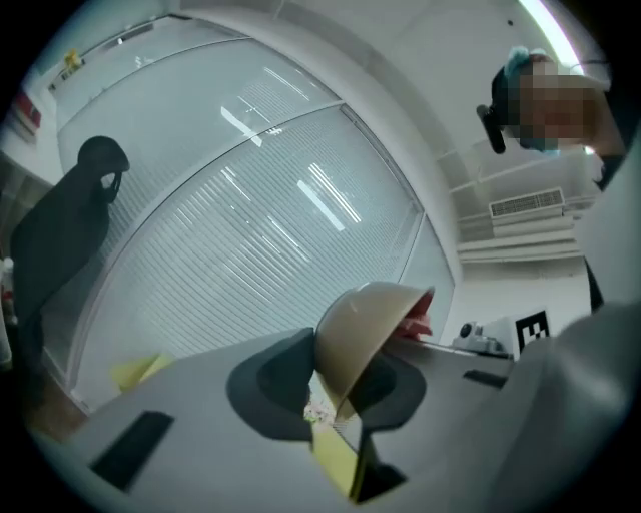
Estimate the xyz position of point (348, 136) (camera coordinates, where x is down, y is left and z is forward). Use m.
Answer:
(-0.721, -0.162, 0.777)

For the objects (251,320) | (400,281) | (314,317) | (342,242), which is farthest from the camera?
(400,281)

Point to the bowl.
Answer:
[366,321]

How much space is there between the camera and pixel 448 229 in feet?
4.226

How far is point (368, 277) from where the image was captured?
739 millimetres

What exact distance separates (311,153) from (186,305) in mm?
798

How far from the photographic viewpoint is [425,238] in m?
1.041

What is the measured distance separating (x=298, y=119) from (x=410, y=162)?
37.05 inches

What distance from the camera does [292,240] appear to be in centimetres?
57.0

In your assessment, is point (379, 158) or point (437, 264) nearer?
point (379, 158)

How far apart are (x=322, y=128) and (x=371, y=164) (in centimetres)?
36.8

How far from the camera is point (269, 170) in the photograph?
542mm

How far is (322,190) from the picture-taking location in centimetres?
65.1

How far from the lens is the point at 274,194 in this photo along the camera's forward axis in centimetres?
54.7

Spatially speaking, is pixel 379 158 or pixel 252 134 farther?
pixel 379 158

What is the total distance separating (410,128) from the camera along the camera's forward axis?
46.87 inches

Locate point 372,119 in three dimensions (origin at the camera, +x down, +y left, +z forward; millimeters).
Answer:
(-1000, -373, 864)

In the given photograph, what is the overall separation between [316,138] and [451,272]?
5.550ft
